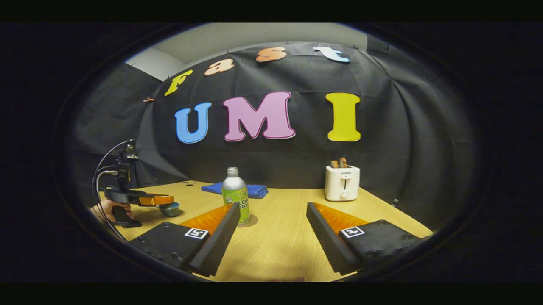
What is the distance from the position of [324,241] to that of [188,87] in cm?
106.4

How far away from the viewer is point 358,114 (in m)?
0.47

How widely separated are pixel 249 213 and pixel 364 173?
1.929 ft

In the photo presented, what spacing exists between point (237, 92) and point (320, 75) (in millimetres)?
449

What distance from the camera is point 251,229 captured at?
0.28 m

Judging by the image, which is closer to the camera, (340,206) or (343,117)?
(340,206)

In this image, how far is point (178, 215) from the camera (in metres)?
0.29

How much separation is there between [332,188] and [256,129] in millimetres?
442

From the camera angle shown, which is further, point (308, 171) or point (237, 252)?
point (308, 171)

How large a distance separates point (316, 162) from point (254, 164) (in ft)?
0.98

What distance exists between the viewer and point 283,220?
1.074ft

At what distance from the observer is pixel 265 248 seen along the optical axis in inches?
7.80

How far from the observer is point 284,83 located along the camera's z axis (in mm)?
506

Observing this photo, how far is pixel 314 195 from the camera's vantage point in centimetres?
52.3

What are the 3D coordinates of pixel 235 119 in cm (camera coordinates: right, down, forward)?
(-18.1, -24.5, 59.2)

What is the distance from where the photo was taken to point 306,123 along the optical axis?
541 millimetres

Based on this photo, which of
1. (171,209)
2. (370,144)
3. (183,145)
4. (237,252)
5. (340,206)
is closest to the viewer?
(237,252)

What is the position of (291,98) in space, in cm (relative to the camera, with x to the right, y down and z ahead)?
(9.1, -34.2, 52.1)

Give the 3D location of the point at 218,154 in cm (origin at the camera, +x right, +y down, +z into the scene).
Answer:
(-29.3, -4.9, 66.0)

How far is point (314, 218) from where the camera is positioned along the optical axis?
111 millimetres

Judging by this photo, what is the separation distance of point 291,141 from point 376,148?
461mm

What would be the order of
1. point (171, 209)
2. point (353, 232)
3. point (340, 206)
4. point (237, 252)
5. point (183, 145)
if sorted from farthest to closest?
1. point (183, 145)
2. point (340, 206)
3. point (171, 209)
4. point (237, 252)
5. point (353, 232)
